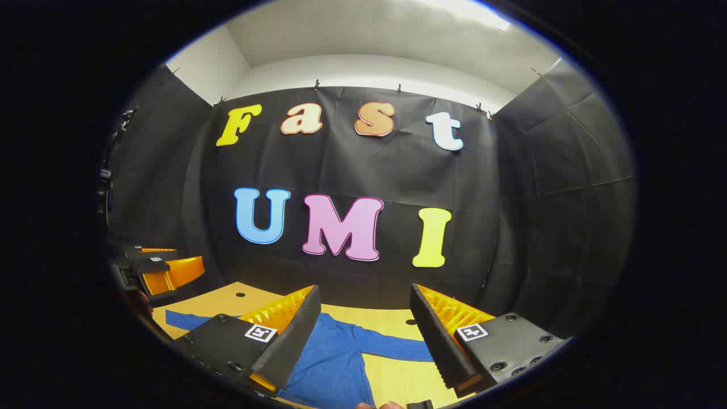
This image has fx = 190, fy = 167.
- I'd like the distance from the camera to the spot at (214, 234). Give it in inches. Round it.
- 31 inches
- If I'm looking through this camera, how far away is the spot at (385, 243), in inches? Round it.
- 34 inches
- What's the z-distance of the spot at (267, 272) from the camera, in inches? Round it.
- 32 inches
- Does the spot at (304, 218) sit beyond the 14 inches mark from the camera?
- yep
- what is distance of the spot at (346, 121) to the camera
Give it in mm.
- 941 millimetres
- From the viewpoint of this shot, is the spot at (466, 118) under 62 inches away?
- yep
